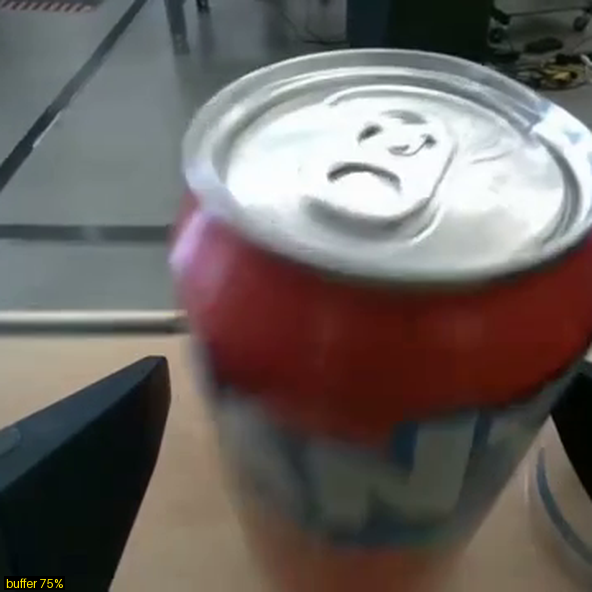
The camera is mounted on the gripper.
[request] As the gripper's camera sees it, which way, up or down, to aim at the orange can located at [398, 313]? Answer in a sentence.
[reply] Move the hand up.
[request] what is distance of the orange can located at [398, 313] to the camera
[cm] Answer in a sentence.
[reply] The orange can located at [398, 313] sits about 6.0cm away.
